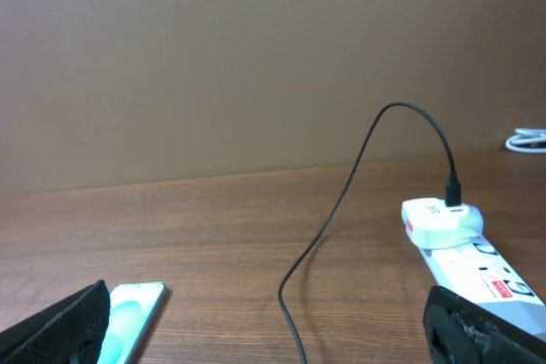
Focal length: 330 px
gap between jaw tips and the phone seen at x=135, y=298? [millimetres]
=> 322 mm.
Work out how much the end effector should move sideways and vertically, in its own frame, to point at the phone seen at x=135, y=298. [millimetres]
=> Left: 148 mm, down: 200 mm.
